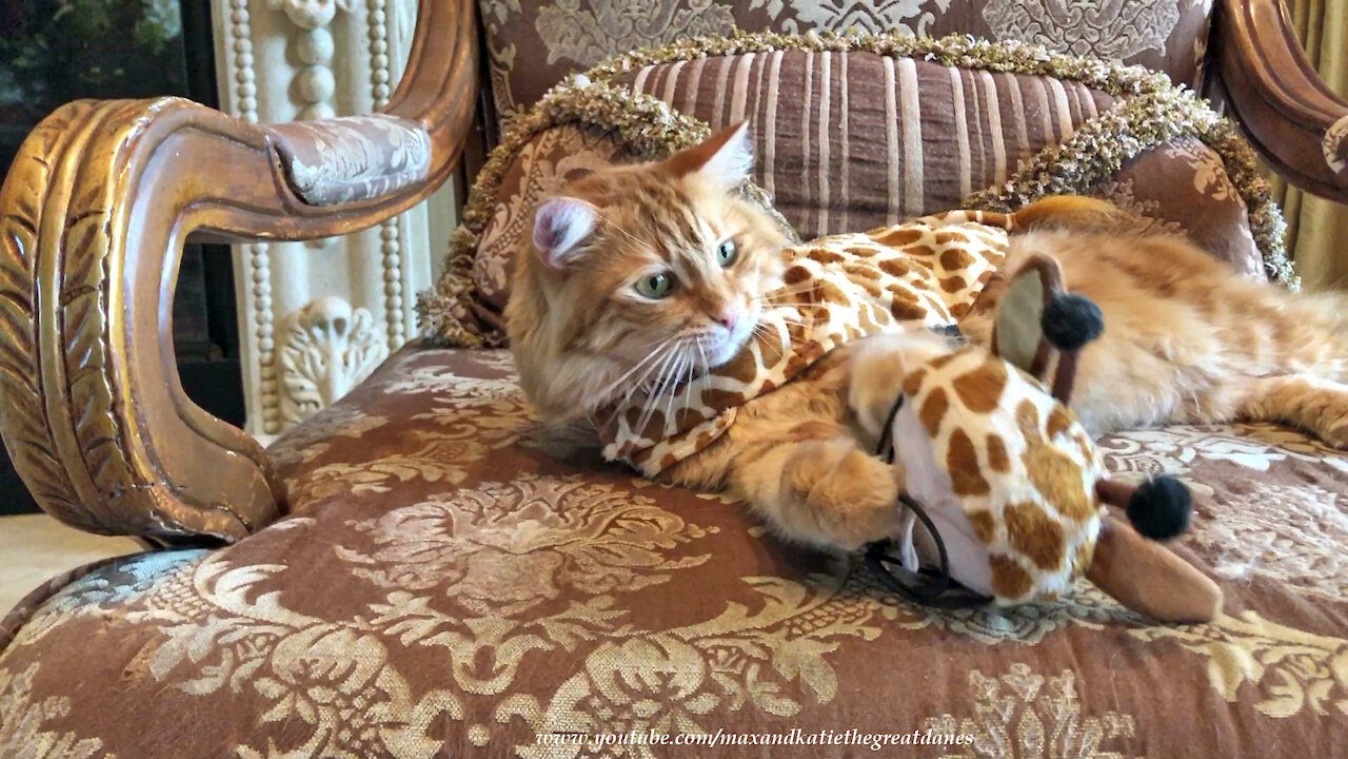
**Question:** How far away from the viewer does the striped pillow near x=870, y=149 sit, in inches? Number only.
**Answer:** 33

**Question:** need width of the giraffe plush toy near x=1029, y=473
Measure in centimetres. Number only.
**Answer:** 14

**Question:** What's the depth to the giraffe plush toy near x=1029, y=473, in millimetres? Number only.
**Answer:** 470

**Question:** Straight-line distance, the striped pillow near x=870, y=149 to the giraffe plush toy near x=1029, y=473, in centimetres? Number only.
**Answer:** 42

